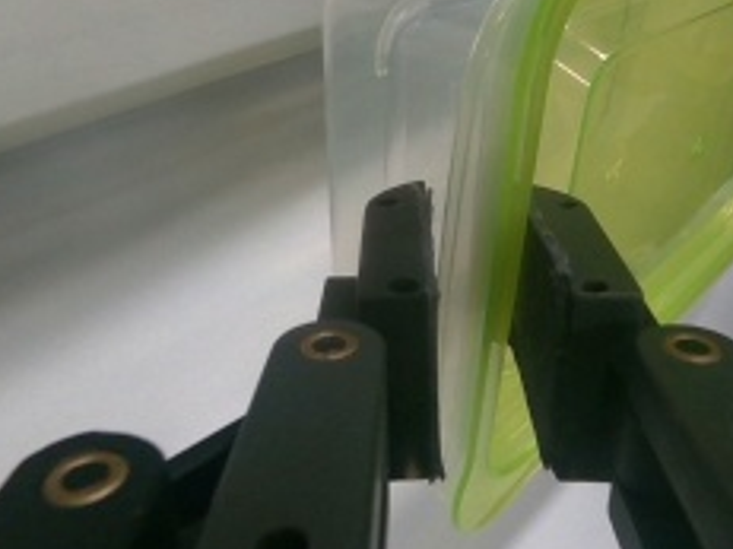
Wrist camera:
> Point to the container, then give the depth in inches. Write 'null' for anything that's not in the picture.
(x=642, y=84), 6.6 inches
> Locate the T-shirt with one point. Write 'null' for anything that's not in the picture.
null
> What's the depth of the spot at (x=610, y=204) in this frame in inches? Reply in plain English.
The range from the camera to the spot at (x=610, y=204) is 7.5 inches.
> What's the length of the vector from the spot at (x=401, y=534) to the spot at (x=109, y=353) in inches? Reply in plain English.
Between the spot at (x=401, y=534) and the spot at (x=109, y=353), the distance is 3.7 inches.
